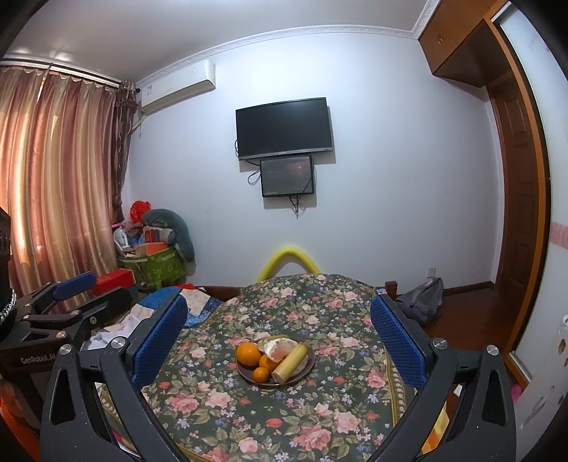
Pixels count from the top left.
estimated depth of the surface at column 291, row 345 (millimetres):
479
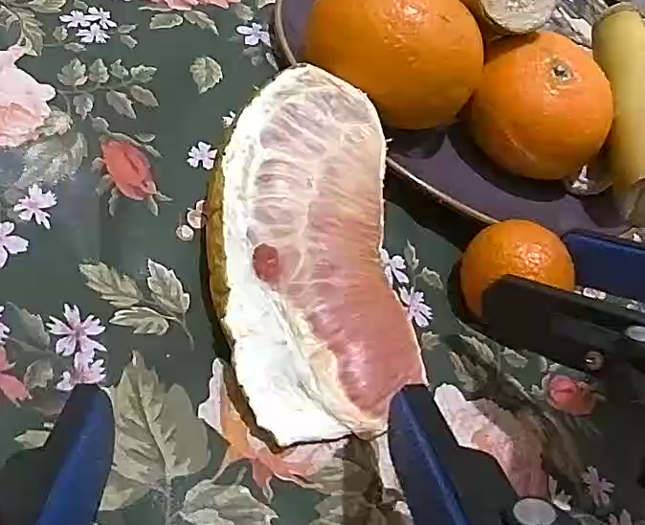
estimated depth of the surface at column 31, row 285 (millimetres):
130
